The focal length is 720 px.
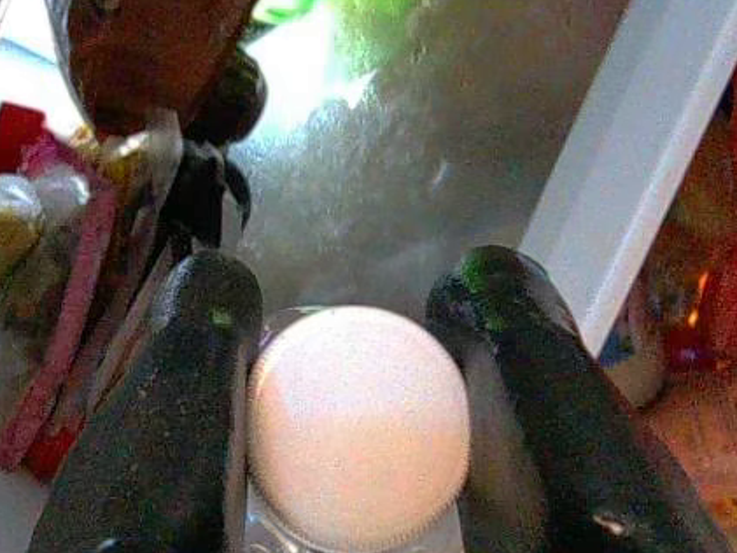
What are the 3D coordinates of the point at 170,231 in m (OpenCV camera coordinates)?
(-0.104, -0.023, 0.365)

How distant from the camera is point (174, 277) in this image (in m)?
0.091

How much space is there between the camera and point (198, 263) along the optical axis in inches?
3.61

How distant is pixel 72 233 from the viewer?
352mm

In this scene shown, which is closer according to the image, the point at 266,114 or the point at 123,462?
the point at 123,462

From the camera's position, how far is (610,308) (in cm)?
19.3

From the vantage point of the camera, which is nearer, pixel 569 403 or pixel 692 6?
pixel 569 403

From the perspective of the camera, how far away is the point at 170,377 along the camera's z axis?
0.069 m

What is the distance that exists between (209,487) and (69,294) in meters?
0.317

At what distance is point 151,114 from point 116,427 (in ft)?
1.009

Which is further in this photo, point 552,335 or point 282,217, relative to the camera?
point 282,217

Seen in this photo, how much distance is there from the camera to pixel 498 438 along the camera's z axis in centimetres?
7.5

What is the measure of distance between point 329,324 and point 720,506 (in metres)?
0.302

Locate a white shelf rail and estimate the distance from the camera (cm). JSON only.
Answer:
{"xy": [643, 139], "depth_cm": 19.1}

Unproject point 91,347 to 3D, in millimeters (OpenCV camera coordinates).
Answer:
(-143, 37, 358)

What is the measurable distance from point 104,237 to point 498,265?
11.47 inches

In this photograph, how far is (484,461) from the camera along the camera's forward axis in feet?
0.260

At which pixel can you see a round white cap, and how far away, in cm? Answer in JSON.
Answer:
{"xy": [359, 427], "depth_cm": 7.8}

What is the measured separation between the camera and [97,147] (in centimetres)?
36.0
